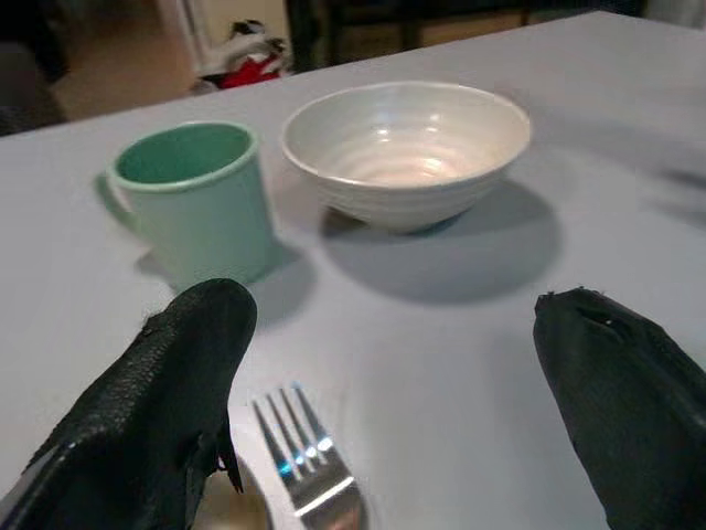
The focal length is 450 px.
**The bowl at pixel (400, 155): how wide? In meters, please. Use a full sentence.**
The width of the bowl at pixel (400, 155) is 0.139m.

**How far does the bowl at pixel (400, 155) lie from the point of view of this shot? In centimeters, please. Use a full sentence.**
Seen from the camera, the bowl at pixel (400, 155) lies at a depth of 36.0cm.

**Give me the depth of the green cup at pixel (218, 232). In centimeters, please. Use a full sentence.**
The range from the camera to the green cup at pixel (218, 232) is 24.9cm.

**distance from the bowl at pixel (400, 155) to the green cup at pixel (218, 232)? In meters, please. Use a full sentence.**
The 3D distance between the bowl at pixel (400, 155) and the green cup at pixel (218, 232) comes to 0.173m.

